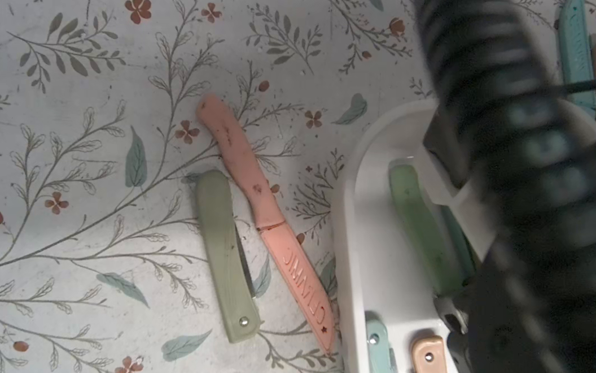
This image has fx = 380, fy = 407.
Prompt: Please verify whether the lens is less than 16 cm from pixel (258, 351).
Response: no

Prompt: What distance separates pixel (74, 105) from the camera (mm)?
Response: 231 mm

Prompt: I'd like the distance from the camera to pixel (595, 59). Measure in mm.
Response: 304 mm

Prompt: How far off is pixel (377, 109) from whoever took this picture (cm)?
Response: 27.1 cm

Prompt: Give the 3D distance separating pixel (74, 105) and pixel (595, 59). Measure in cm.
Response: 37.2 cm

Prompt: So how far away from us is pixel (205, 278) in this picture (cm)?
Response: 23.4 cm

